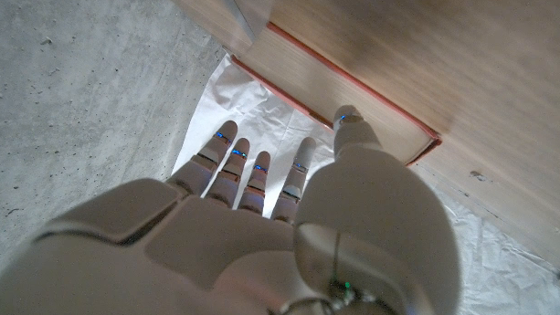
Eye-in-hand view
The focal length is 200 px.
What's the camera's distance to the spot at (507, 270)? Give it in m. 0.676 m
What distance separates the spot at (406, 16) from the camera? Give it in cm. 6.7 cm
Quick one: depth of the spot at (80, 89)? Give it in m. 0.333 m
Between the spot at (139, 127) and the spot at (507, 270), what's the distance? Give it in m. 1.206 m
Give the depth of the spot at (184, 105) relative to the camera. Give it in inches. 25.9 in
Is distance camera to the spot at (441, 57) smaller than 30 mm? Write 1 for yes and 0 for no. 0
